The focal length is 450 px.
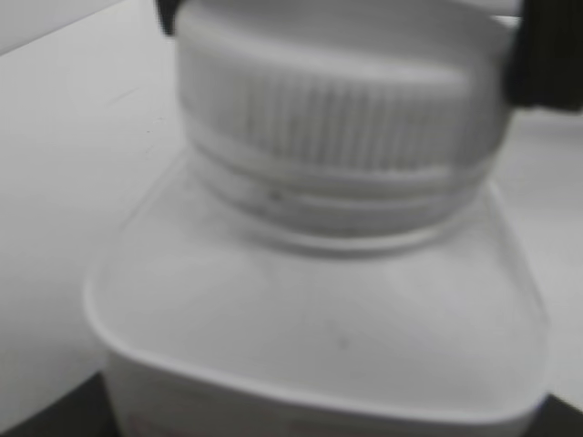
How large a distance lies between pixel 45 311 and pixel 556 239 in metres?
0.223

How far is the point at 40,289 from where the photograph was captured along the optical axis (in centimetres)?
18.1

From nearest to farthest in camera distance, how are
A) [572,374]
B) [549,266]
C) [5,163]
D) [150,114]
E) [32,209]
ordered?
[572,374] < [549,266] < [32,209] < [5,163] < [150,114]

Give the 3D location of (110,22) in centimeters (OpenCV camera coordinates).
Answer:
(-20.3, -20.3, 50.7)

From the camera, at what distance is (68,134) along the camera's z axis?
28.9 centimetres

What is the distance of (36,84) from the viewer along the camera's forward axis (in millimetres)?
357

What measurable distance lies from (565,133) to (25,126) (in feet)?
1.176

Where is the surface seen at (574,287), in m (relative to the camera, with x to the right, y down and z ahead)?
(0.117, 0.035, 0.188)

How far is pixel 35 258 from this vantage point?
0.196 metres

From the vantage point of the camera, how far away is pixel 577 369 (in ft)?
0.511

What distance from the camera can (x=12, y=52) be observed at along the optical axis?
41.7 centimetres

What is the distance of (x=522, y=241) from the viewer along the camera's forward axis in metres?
0.211

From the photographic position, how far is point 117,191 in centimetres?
23.8

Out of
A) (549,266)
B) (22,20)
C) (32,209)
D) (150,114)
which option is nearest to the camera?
(549,266)

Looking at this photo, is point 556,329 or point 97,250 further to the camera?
point 97,250

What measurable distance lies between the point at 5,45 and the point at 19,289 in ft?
1.123

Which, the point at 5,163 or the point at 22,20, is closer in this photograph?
the point at 5,163

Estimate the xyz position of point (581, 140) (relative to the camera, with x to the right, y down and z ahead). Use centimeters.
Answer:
(18.9, -4.1, 29.4)

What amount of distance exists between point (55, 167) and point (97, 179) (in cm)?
3.0

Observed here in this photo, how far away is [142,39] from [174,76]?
0.114 meters

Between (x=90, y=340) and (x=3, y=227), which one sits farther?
(x=3, y=227)

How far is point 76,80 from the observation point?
36.4cm

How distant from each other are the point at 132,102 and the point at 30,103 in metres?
0.072
